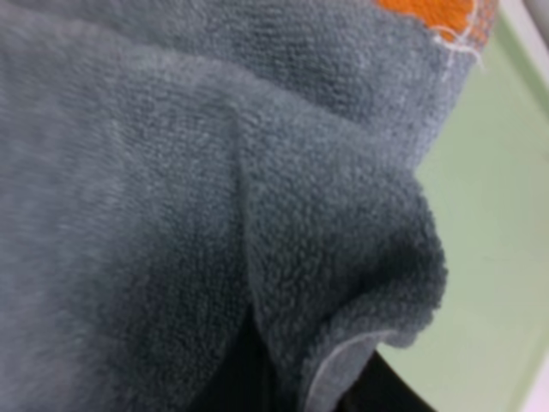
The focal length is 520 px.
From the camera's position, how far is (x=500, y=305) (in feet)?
1.123

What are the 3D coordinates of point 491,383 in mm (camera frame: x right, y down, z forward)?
(146, 121, 361)

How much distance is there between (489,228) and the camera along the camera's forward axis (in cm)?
31.2

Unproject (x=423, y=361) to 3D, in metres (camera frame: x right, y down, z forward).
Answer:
(0.086, 0.091, 0.308)

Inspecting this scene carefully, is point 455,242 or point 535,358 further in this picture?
point 535,358

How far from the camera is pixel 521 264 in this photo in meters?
0.343

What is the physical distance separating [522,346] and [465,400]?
0.062m

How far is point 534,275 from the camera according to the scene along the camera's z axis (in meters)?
0.356

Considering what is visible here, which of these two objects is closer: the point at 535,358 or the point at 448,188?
the point at 448,188

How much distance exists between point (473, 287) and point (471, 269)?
1.5 cm

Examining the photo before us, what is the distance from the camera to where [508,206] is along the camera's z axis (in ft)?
1.033

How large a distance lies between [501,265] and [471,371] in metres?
0.073

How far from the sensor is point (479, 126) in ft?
0.926

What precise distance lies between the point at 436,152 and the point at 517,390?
0.223 meters

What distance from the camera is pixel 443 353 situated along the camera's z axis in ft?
1.042

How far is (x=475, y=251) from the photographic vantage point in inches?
12.23

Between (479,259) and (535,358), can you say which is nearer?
(479,259)

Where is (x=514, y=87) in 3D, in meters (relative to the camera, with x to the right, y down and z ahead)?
(0.130, -0.065, 0.290)

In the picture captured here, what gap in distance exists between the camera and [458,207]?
0.945 ft

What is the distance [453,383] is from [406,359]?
0.191ft

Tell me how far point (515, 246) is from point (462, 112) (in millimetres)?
109
